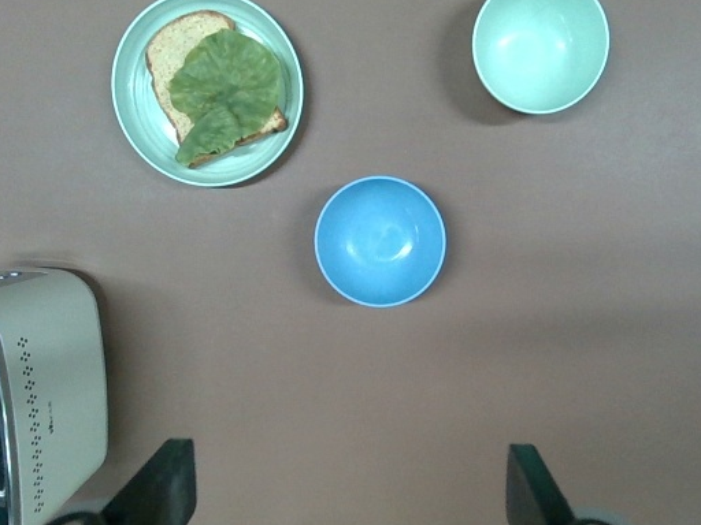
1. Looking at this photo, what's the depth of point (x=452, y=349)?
Roughly 61.0 cm
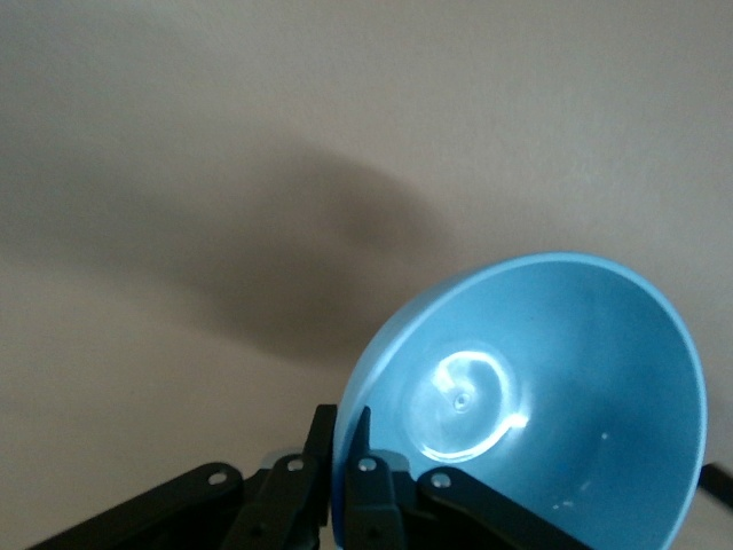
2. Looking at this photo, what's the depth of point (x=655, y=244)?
Roughly 28.7 cm
